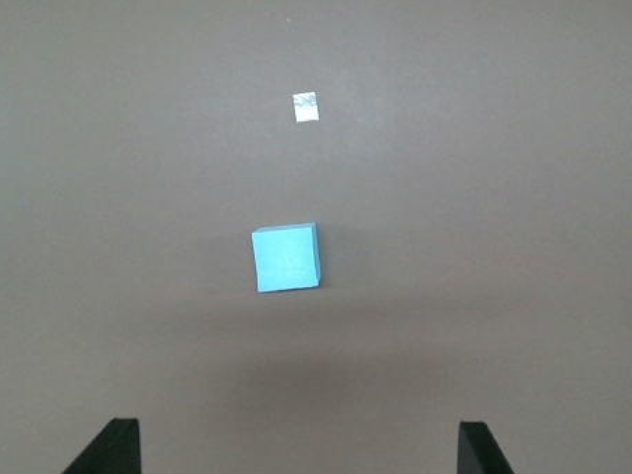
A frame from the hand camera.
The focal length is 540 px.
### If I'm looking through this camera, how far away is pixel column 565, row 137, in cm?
56.8 centimetres

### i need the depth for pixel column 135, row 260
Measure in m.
0.603 metres

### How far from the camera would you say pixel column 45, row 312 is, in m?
0.615 metres

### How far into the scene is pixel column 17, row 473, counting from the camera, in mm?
640 millimetres

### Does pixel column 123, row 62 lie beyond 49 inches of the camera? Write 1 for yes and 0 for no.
0

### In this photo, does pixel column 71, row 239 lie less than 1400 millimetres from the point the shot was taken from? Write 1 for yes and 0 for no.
1

